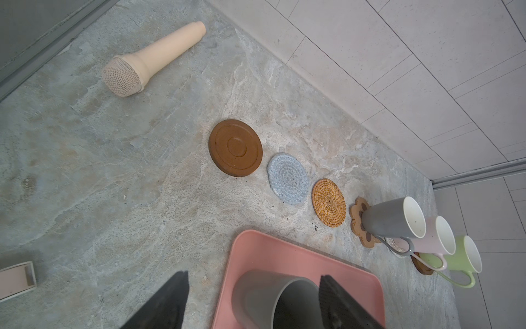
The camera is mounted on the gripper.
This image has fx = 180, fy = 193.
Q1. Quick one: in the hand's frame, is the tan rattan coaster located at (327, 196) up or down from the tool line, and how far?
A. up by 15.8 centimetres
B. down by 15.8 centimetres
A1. B.

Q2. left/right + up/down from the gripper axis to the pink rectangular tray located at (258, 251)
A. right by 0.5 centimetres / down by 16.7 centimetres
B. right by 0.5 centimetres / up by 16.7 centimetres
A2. A.

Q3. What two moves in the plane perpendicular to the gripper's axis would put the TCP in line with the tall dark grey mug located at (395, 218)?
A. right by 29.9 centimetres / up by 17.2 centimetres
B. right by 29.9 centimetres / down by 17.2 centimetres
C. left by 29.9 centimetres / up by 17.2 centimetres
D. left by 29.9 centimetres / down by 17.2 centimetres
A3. B.

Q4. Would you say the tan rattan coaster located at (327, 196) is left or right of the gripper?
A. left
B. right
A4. B.

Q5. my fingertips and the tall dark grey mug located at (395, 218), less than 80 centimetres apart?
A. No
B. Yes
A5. B.

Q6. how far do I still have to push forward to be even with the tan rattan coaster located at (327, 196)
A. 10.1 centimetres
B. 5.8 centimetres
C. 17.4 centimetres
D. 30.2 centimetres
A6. D.

